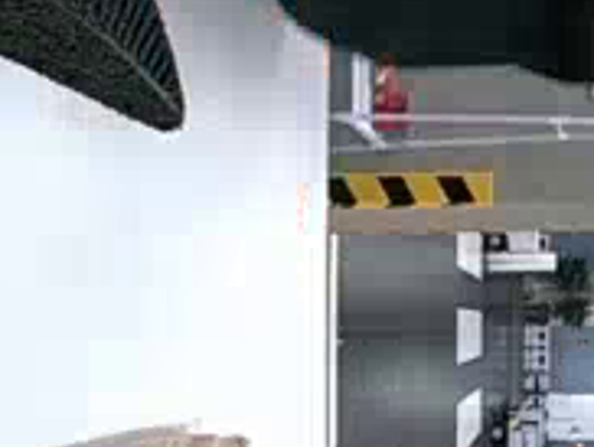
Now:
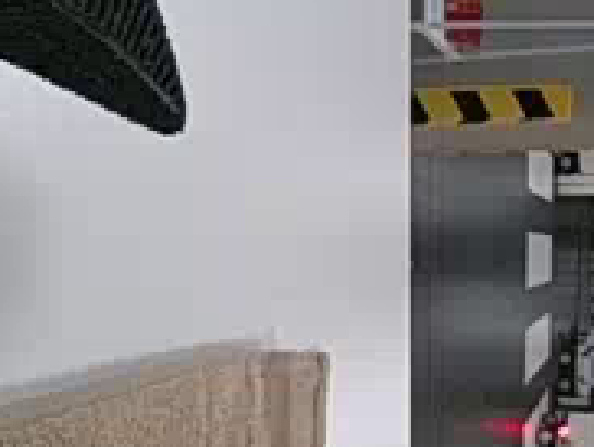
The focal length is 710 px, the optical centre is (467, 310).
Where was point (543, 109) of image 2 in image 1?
[465, 194]
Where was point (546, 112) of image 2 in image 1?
[468, 197]
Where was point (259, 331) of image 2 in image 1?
[185, 421]
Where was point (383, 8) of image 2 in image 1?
[305, 128]
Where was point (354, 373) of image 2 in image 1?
out of view
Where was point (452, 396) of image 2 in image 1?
out of view
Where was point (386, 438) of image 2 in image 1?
out of view
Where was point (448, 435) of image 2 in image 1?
out of view
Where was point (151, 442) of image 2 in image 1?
out of view
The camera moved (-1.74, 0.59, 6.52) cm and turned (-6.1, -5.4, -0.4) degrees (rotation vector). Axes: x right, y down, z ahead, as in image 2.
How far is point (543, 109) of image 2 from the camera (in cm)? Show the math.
Same point in image 1: (465, 194)
Lens distortion: small
Corrected for the turn = (465, 194) rotated by (6.1, 5.4, 0.4) degrees = (534, 114)
Shift in x = 534 − 543 = -9 px, too small to triangulate
Depth by eye ≈ 208.2 cm
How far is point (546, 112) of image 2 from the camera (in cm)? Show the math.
Same point in image 1: (468, 197)
Lens distortion: small
Corrected for the turn = (468, 197) rotated by (6.1, 5.4, 0.4) degrees = (537, 117)
Shift in x = 537 − 546 = -9 px, too small to triangulate
Depth by eye ≈ 208.4 cm
